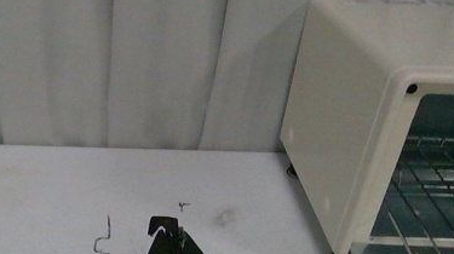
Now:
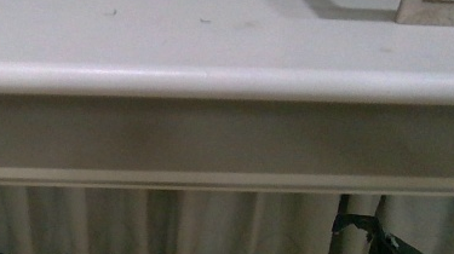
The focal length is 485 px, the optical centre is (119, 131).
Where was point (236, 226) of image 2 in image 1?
hidden
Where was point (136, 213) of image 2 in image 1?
hidden
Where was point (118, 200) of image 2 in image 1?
hidden
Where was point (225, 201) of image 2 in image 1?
hidden
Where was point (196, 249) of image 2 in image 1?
out of view
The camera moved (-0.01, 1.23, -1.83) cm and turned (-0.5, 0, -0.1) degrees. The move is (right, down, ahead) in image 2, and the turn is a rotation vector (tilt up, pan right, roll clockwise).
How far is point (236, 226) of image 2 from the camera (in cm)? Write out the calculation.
Same point in image 1: hidden, so can't triangulate
Depth: about 93.4 cm
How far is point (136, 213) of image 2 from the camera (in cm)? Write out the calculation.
Same point in image 1: hidden, so can't triangulate
Depth: about 90.4 cm
